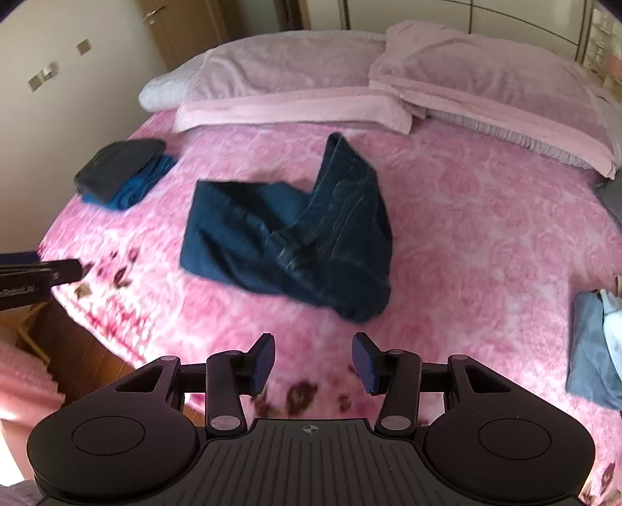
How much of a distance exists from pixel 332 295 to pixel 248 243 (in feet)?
0.587

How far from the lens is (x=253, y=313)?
0.443m

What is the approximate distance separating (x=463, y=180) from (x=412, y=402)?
62.1 cm

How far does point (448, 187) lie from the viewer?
0.546 metres

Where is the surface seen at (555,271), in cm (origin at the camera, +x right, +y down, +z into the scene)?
(48.2, 0.1, 42.7)

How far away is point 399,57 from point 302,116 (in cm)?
31.7

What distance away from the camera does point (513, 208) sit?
50.8cm

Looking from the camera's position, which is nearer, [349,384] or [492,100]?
[349,384]

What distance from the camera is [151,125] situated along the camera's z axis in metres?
0.858

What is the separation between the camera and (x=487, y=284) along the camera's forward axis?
43.3 cm

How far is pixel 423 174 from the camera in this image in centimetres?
56.9

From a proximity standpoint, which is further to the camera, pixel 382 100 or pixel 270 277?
pixel 382 100

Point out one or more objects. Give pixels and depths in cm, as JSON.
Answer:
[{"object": "pink flowered bed", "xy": [486, 234], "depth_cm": 48.3}]

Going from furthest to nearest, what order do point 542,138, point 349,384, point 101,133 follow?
point 101,133 > point 542,138 > point 349,384

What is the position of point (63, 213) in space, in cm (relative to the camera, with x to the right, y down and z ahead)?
(-78.3, -18.1, 65.8)

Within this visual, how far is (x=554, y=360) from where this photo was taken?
0.352m

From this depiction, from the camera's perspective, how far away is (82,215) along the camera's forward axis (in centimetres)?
63.3

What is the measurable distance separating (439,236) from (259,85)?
0.617 m
